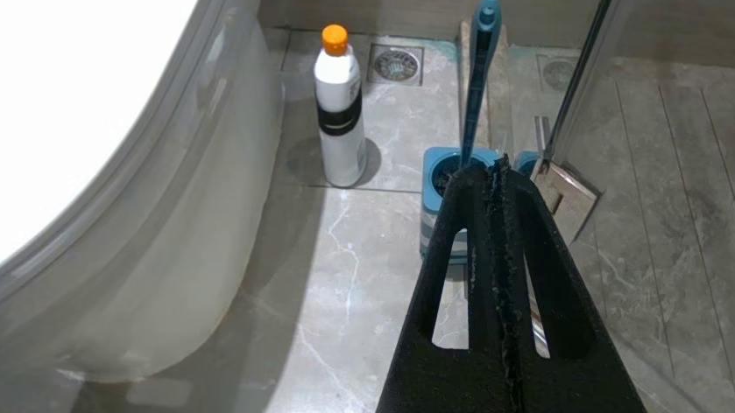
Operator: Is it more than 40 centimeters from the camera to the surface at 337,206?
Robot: yep
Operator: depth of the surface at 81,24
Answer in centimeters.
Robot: ~47.2 centimeters
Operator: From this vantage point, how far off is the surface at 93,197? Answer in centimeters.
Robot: ~37.5 centimeters
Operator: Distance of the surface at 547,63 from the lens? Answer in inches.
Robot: ~36.5 inches
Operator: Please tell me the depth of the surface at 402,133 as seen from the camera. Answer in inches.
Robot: ~35.0 inches
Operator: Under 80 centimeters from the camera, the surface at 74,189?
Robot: yep
